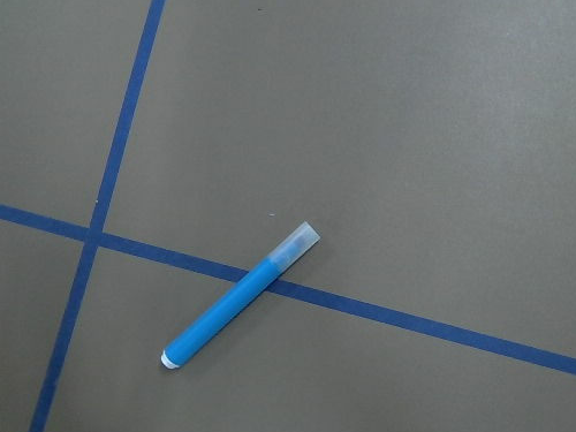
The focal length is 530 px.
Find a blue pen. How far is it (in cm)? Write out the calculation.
Location: (303, 239)
Edges: (165, 364), (312, 228)
Span in the image = sqrt((312 - 165)^2 + (364 - 228)^2) = 200 px
Physical span: about 13.1 cm
Depth = focal length * physical span / span in the image = 530 * 13.1 / 200 = 34.7 cm
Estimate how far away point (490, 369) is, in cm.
34.5
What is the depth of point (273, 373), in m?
0.355
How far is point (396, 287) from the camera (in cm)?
35.4
